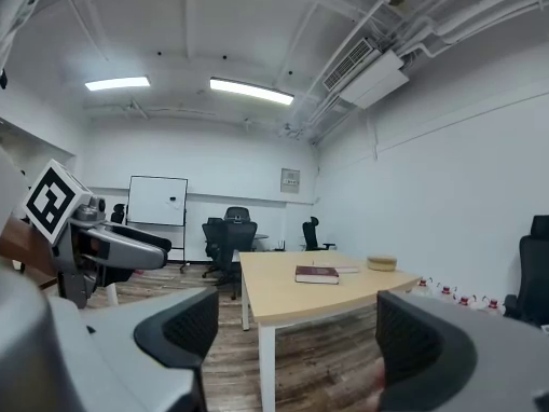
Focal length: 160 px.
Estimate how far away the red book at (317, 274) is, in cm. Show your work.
Real span ≈ 21.2 cm
Opposite edges: (295, 274), (337, 275)
Apparent span = √((337 − 295)² + (275 − 274)²) = 42 px
Depth = focal length × real span / apparent span = 160 × 21.2 / 42 = 80.8 cm
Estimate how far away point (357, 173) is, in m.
2.58
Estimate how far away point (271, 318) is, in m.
0.47
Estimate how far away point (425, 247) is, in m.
1.47
